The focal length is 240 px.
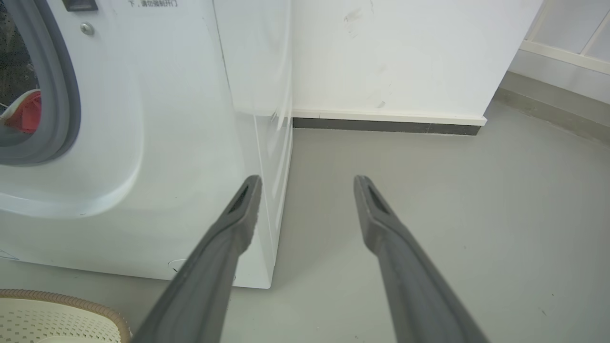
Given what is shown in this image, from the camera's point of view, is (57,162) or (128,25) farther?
(57,162)

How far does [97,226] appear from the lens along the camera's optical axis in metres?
0.31

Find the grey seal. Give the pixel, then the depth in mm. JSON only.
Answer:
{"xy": [61, 95], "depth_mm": 197}

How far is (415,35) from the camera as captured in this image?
0.65 m

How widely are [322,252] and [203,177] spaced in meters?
0.37

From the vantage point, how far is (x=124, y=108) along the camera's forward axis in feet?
0.67

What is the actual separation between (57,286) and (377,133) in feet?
3.11

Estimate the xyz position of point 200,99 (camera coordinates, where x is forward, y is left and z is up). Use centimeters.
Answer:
(17.4, 7.6, 5.1)

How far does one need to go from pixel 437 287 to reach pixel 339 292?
0.46 m

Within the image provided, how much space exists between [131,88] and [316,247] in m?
0.46

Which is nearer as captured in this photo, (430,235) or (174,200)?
(174,200)

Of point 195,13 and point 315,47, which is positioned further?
point 315,47

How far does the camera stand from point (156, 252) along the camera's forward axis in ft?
1.18

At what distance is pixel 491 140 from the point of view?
82.4 centimetres

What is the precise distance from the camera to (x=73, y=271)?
47.1cm

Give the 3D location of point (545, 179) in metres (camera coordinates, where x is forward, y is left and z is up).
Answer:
(0.684, -0.741, -0.036)

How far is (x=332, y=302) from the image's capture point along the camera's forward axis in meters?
0.45

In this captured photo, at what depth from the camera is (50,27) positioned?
0.533 ft
